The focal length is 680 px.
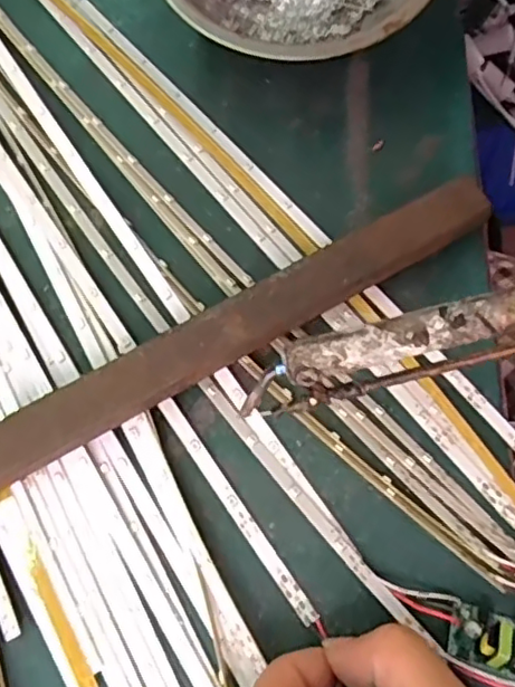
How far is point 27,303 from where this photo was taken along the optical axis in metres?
0.285

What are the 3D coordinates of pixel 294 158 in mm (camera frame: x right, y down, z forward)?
(16, -82, 295)

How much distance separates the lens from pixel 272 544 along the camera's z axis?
253 mm

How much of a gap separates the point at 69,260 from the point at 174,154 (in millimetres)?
66

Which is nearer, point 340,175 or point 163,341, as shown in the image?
point 163,341

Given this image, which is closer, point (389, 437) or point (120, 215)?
point (389, 437)

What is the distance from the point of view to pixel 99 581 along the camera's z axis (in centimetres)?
25.4

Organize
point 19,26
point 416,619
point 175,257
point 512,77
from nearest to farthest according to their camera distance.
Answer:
point 416,619 → point 175,257 → point 19,26 → point 512,77

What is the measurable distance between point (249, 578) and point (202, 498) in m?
0.034

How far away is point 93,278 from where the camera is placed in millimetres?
284

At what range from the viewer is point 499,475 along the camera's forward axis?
0.249 m

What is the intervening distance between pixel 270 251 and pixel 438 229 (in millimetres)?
70

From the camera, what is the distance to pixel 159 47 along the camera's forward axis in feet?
1.033

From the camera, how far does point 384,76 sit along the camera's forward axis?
29.7 centimetres

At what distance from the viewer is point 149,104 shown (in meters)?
0.306

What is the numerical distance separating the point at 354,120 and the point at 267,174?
46 millimetres

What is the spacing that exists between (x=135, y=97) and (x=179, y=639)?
0.228 m

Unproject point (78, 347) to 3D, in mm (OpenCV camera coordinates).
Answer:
(-72, 2, 278)

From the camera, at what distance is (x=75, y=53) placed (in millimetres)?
318

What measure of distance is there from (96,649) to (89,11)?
27.9cm

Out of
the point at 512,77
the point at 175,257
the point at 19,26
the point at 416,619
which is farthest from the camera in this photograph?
the point at 512,77

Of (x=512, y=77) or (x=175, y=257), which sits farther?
(x=512, y=77)

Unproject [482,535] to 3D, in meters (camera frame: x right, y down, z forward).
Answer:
(0.081, 0.069, 0.241)
